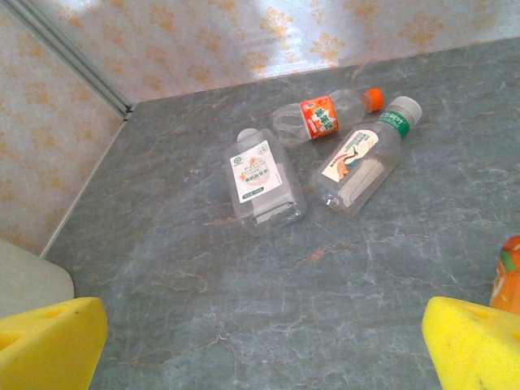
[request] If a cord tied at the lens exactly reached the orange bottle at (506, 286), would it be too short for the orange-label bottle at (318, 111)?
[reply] yes
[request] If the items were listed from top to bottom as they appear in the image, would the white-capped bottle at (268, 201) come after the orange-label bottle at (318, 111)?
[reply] yes
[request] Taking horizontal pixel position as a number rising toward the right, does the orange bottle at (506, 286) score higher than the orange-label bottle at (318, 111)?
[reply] yes
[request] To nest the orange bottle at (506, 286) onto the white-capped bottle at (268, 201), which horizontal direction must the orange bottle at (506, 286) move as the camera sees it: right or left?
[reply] left
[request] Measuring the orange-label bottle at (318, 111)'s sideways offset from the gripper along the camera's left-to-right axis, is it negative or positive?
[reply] positive
